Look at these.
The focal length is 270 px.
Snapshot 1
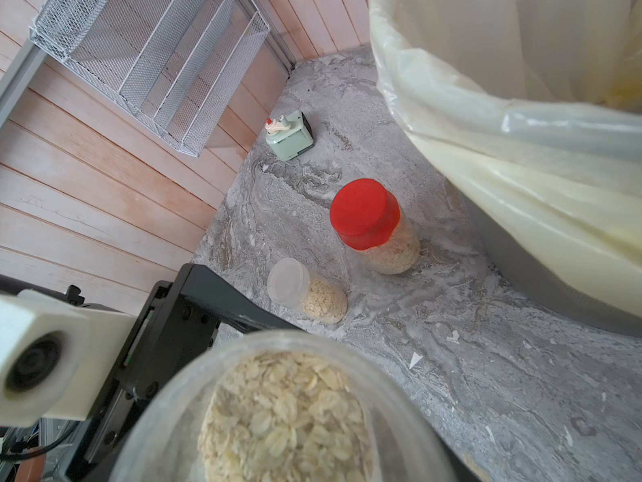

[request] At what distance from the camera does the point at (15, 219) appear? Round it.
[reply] 0.46 m
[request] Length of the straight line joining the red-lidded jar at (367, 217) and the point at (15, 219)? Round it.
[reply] 0.68 m
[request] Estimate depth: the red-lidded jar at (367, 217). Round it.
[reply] 0.28 m
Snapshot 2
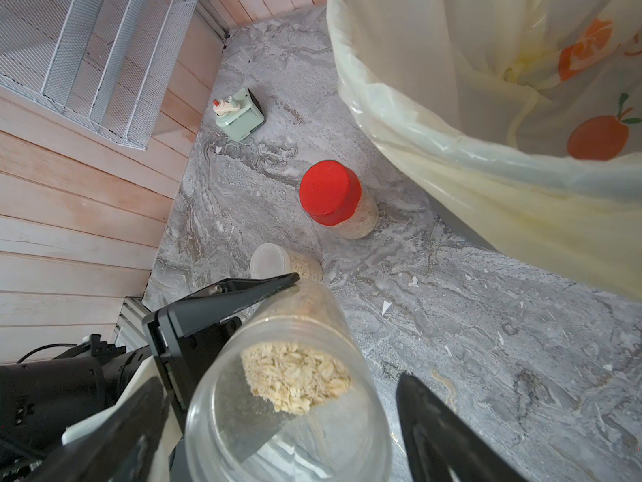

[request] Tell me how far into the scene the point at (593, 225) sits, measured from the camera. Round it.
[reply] 0.13 m
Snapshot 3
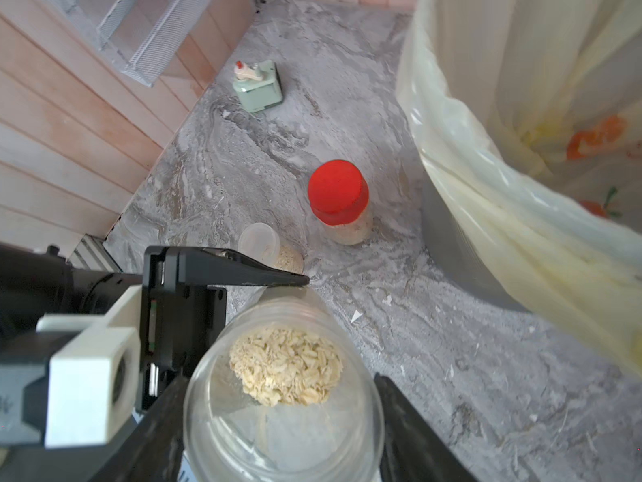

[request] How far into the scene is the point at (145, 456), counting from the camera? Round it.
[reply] 0.06 m
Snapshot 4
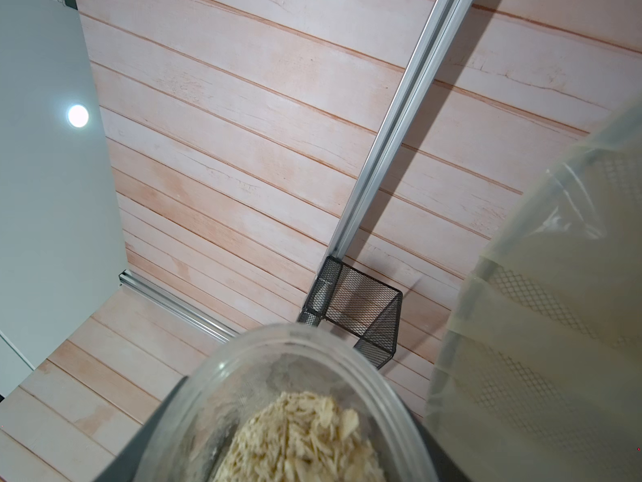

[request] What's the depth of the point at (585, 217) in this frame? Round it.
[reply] 0.18 m
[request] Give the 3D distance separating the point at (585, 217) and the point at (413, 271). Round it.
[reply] 0.31 m
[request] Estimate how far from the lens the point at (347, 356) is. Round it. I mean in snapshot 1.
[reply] 0.08 m
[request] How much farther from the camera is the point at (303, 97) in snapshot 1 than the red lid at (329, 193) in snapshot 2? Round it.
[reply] 0.35 m
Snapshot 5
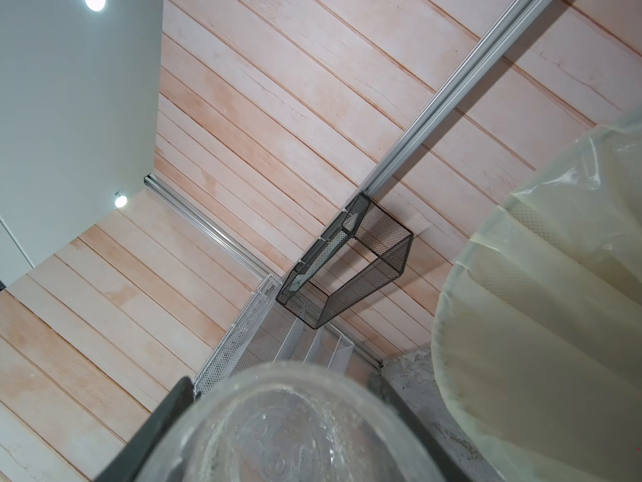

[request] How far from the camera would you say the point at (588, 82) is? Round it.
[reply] 0.40 m
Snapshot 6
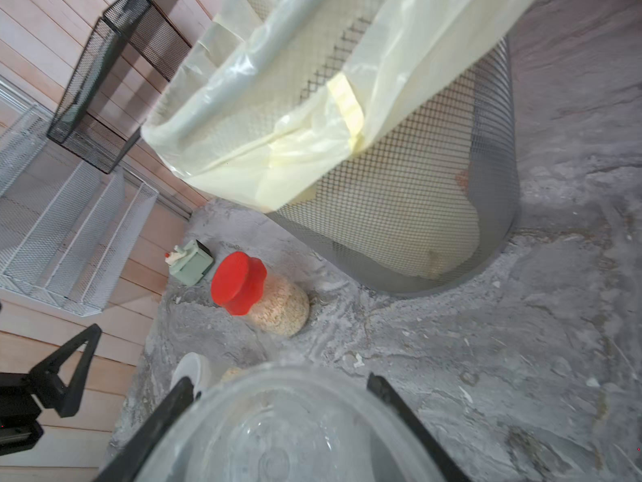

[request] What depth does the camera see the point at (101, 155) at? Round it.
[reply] 0.57 m
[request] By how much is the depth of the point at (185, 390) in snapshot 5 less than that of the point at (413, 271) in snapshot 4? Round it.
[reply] 0.40 m
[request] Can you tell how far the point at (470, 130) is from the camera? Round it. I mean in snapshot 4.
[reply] 0.36 m
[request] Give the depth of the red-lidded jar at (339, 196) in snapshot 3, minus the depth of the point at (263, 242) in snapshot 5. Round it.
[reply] -0.49 m
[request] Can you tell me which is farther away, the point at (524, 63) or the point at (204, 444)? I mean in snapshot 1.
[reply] the point at (524, 63)
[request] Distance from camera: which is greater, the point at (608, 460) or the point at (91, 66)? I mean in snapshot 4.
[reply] the point at (91, 66)
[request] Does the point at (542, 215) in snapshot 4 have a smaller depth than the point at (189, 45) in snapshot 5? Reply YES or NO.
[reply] YES
